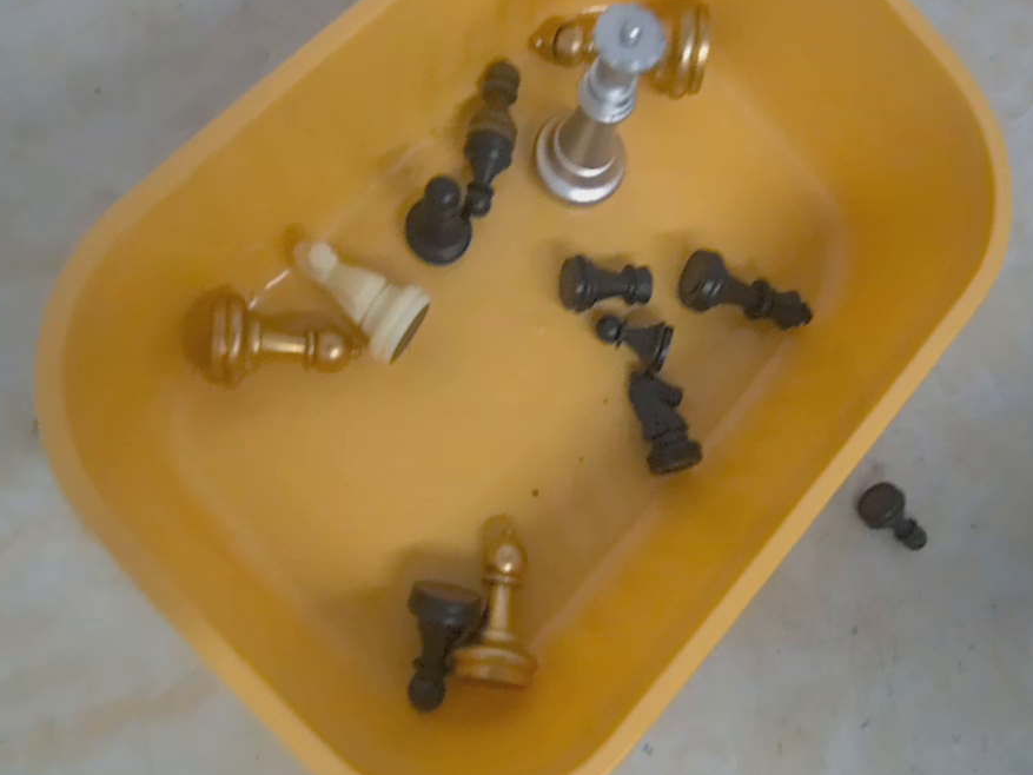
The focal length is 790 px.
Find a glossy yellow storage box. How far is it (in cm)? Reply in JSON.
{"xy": [272, 499], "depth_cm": 23.1}
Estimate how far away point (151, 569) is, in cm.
16.7
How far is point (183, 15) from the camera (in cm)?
25.6
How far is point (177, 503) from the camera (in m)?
0.221
